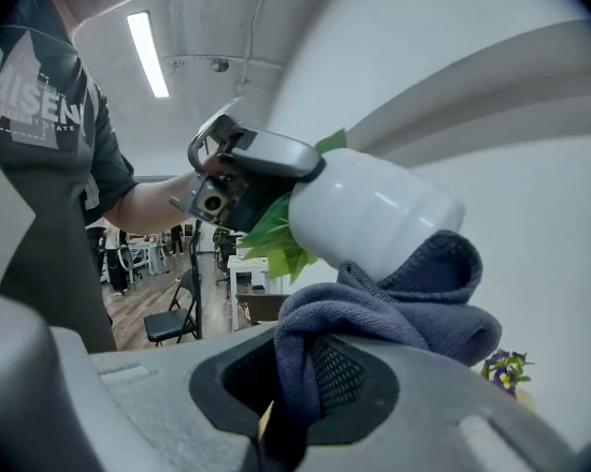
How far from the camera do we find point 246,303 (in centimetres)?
112.6

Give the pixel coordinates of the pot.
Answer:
(374, 215)

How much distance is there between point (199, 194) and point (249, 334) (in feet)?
0.485

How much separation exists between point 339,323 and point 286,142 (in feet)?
0.439

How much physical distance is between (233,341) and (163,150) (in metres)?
3.827

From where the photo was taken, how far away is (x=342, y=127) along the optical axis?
0.569m

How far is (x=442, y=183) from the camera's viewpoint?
1.217 ft

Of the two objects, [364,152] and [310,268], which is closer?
[364,152]

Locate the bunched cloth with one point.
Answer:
[401,306]

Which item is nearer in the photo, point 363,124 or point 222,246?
point 363,124

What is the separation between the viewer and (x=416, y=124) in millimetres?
417

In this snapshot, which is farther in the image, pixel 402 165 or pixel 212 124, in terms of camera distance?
pixel 402 165

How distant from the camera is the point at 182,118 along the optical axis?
8.009 ft

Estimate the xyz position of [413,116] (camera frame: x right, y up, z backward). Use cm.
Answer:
(37.5, 39.4, -38.6)

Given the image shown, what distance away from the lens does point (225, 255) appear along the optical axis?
2.868 metres

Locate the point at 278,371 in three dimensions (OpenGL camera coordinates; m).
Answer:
(-0.011, -0.085, -0.083)

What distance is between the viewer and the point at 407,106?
352 millimetres

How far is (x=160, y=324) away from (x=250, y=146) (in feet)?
5.421

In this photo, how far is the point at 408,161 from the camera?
473 millimetres
